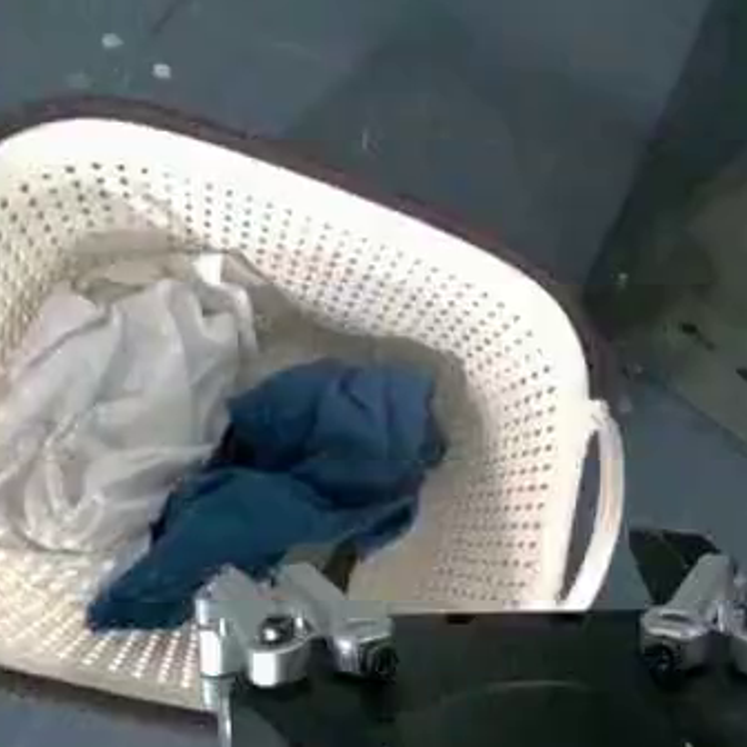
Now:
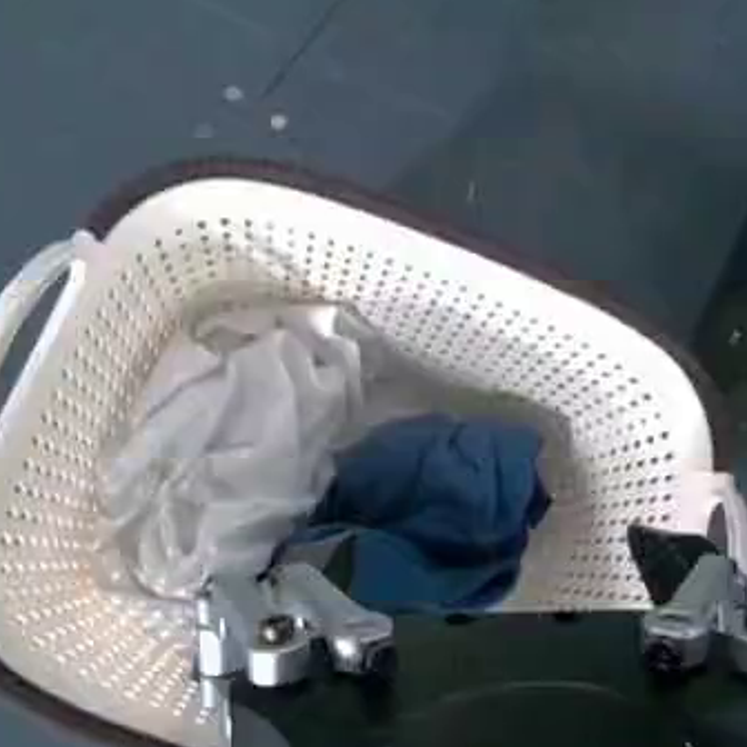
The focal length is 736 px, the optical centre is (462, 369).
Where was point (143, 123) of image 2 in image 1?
[13, 70]
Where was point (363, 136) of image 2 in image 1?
[250, 86]
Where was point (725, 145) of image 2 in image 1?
[613, 96]
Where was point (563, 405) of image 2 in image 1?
[455, 348]
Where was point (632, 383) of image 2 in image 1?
[515, 321]
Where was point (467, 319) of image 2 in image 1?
[355, 263]
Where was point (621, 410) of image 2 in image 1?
[507, 348]
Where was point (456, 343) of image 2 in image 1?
[347, 289]
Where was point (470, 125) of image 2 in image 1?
[360, 75]
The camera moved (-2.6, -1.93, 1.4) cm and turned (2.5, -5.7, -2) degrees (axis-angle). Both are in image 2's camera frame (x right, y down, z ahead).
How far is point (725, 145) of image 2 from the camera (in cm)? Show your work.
Same point in image 1: (613, 96)
Lens distortion: small
Corrected for the turn = (613, 96) rotated by (-2.5, 5.7, 2) degrees = (697, 132)
Disparity in x = 697 - 725 = -28 px
Pixels from centre = 697 - 462 = 235 px
Depth = (focal length * move right - pixels from centre * move ahead) / disparity = (736 * (-2.6) - 235 * 1.4) / (-28) = (-1913.6 - 329) / (-28) = -2242.6 / (-28) = 80.1 cm
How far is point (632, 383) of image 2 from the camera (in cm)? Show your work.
Same point in image 1: (515, 321)
Lens distortion: small
Corrected for the turn = (515, 321) rotated by (-2.5, 5.7, 2) degrees = (590, 356)
Disparity in x = 590 - 632 = -42 px
Pixels from centre = 590 - 462 = 128 px
Depth = (focal length * move right - pixels from centre * move ahead) / disparity = (736 * (-2.6) - 128 * 1.4) / (-42) = (-1913.6 - 179.2) / (-42) = -2092.8 / (-42) = 49.8 cm
